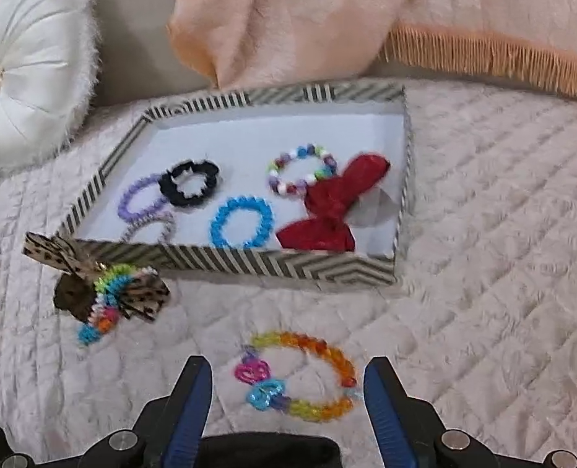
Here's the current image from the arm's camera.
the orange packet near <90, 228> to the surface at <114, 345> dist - orange packet not found
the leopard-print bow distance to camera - 29 cm
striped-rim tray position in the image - <254, 264>
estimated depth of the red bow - 29 cm
